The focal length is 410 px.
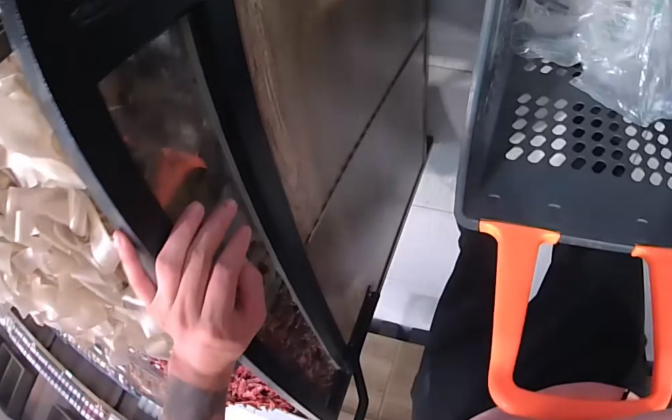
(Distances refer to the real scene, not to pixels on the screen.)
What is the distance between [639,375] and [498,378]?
0.202 metres

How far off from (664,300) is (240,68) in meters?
0.518

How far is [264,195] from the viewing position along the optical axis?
1.374ft

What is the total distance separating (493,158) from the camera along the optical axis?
1.775 ft

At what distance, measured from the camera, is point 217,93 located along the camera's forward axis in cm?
31.5

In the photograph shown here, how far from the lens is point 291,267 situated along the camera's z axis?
51.7cm

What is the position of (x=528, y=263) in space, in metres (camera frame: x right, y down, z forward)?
(0.227, 0.069, 0.453)

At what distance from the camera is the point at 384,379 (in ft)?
7.607

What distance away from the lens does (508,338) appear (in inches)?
16.36

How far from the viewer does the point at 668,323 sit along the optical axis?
35.4 cm

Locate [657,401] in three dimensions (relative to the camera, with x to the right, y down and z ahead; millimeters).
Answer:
(340, 240, 326)

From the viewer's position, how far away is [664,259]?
393 mm

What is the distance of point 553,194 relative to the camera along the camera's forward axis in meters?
0.487

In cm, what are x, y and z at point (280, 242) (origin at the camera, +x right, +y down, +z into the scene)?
(-6.5, 3.8, 47.5)
